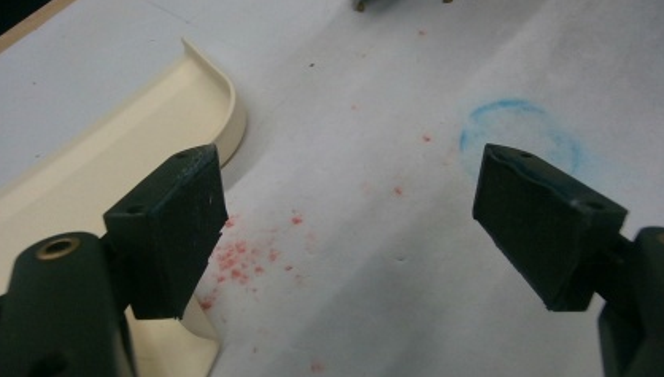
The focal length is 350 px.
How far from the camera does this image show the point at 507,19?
0.180 m

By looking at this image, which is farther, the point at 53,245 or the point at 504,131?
the point at 504,131

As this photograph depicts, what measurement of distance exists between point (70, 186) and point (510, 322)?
0.228m

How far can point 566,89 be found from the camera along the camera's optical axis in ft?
0.498

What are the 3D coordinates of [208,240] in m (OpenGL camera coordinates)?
(-0.033, -0.014, -0.093)

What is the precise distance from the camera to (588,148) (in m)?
0.137

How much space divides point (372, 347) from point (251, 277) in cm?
5.6

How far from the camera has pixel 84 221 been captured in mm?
179

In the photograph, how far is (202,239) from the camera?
0.089m

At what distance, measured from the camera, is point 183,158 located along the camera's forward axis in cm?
9.5

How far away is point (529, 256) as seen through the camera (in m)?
0.080

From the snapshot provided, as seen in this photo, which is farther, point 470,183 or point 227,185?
point 227,185

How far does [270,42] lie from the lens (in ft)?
0.718

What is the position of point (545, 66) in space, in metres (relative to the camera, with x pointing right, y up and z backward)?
(0.100, 0.058, -0.161)

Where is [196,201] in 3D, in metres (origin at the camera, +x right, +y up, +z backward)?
(-0.034, -0.003, -0.087)

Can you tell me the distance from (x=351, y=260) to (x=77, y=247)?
0.093 metres

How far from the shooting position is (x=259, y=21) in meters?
0.234

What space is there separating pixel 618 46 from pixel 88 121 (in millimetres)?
300

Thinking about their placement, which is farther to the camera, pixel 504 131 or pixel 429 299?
pixel 504 131

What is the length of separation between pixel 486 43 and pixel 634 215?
0.341 ft

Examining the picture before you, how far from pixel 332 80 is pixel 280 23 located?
71mm

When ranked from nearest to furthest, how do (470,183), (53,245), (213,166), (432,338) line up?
(53,245) → (213,166) → (432,338) → (470,183)

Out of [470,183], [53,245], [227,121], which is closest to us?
[53,245]
